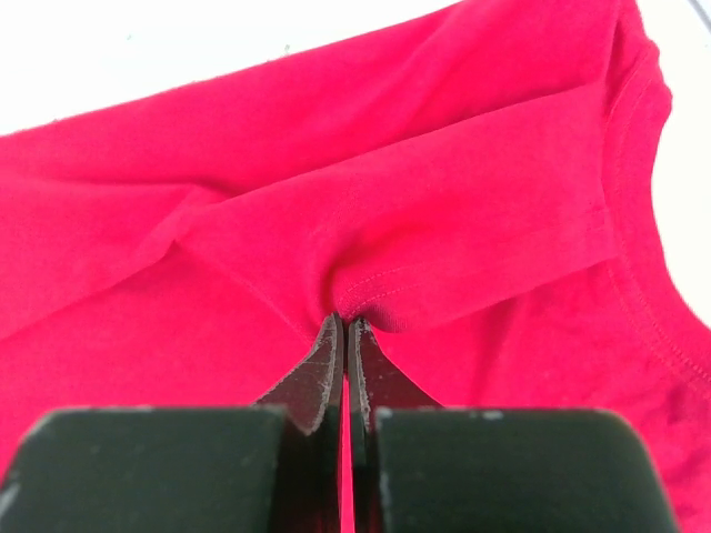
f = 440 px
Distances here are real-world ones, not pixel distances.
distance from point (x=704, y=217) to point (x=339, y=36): 0.202m
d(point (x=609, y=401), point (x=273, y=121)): 0.212m
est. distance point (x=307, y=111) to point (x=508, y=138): 0.094m
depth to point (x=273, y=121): 0.208m
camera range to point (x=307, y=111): 0.208m
